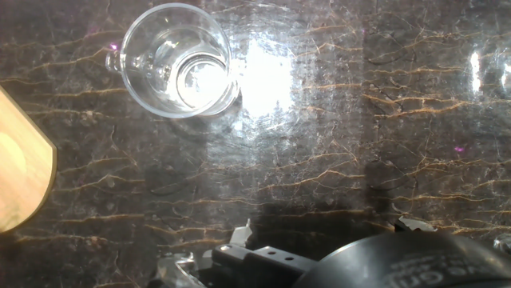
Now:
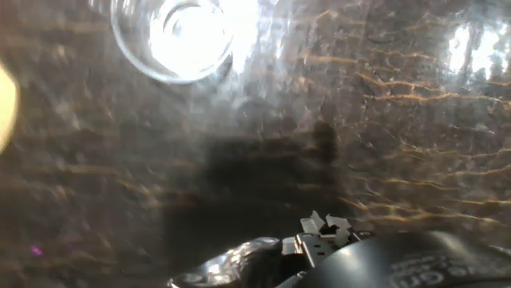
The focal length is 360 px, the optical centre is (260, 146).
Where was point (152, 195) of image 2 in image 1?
[178, 235]
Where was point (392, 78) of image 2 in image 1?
[400, 95]
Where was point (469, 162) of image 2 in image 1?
[499, 168]
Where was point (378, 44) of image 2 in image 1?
[380, 65]
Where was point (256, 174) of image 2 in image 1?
[278, 205]
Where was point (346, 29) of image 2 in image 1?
[345, 56]
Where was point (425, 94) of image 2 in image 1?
[437, 106]
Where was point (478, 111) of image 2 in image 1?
[497, 116]
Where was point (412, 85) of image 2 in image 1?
[422, 99]
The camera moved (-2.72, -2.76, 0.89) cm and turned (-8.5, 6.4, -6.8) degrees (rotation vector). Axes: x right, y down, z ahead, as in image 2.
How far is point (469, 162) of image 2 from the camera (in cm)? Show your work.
Same point in image 1: (499, 168)
Lens distortion: small
Corrected for the turn = (499, 168) rotated by (8.5, -6.4, 6.8) degrees = (443, 139)
Disparity in x = 443 - 469 = -26 px
Pixels from centre = 443 - 260 = 183 px
Depth = (focal length * move right - pixels from centre * move ahead) / disparity = (360 * (-2.72) - 183 * 0.89) / (-26) = (-979.2 - 162.87) / (-26) = -1142.07 / (-26) = 43.9 cm
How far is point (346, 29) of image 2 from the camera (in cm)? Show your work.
Same point in image 1: (345, 56)
Lens distortion: small
Corrected for the turn = (345, 56) rotated by (8.5, -6.4, 6.8) degrees = (320, 8)
Disparity in x = 320 - 346 = -26 px
Pixels from centre = 320 - 260 = 60 px
Depth = (focal length * move right - pixels from centre * move ahead) / disparity = (360 * (-2.72) - 60 * 0.89) / (-26) = (-979.2 - 53.4) / (-26) = -1032.6 / (-26) = 39.7 cm
